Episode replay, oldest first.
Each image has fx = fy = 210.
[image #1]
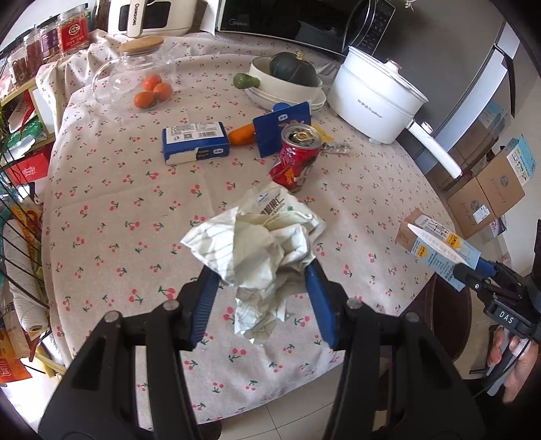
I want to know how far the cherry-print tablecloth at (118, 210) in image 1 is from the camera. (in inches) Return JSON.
{"result_in": 8.1}

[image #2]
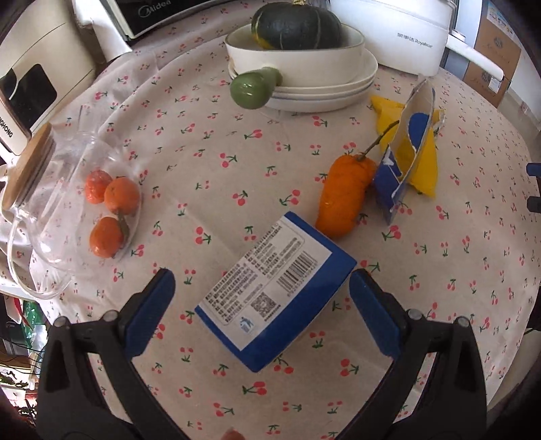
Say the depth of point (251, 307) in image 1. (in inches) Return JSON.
{"result_in": 4.1}

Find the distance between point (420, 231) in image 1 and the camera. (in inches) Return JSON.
{"result_in": 7.5}

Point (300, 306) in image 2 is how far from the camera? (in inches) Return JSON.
{"result_in": 4.2}

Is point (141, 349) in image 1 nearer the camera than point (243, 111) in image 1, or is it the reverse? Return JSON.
{"result": "point (141, 349) in image 1"}

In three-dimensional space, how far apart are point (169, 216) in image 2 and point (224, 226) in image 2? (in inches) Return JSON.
{"result_in": 2.1}

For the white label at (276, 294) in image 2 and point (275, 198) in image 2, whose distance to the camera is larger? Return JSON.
{"result": "point (275, 198) in image 2"}

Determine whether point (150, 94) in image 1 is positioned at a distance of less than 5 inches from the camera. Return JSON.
{"result": false}

